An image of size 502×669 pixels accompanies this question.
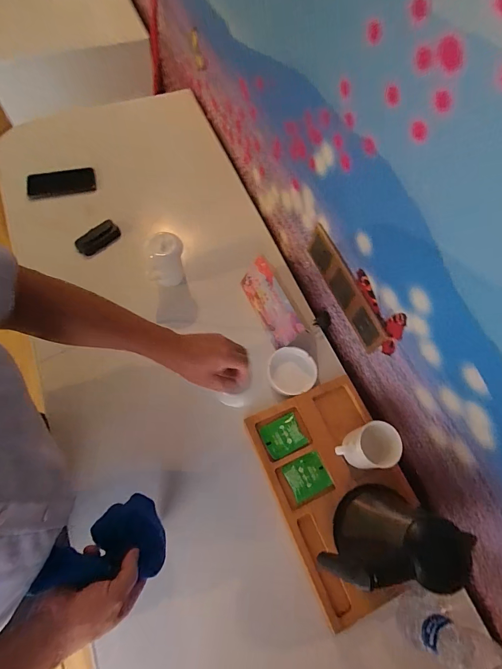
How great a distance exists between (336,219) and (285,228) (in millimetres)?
235

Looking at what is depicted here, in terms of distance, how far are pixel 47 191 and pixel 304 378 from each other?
0.850 meters

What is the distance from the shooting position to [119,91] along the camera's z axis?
1.481 metres

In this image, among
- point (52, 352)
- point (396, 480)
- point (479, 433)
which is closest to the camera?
point (479, 433)

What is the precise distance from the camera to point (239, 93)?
0.809 metres

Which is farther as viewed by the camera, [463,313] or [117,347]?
[117,347]

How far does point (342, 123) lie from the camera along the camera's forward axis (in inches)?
19.65

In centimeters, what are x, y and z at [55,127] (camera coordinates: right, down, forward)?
(-55.6, -58.9, 97.7)

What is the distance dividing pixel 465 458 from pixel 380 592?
25.8 cm

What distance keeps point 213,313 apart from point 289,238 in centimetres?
26.0

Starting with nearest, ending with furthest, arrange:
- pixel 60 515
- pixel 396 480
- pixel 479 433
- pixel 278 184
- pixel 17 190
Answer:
pixel 60 515 < pixel 479 433 < pixel 396 480 < pixel 278 184 < pixel 17 190

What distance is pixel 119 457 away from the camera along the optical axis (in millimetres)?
651

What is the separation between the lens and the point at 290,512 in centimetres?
59.5

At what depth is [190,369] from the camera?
0.523 metres

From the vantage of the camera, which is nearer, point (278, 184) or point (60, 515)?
point (60, 515)

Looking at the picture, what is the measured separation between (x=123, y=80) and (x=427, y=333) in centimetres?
163.3

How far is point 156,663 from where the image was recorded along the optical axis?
522 mm

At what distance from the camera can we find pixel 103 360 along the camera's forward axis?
27.50 inches

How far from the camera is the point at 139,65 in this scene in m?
1.388

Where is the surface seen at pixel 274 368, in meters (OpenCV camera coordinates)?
(0.049, 0.072, 0.715)

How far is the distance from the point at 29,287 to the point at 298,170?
0.522m

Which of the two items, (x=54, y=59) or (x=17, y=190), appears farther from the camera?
(x=54, y=59)

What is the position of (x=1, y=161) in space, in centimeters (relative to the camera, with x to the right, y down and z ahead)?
(-66.4, -46.0, 91.4)
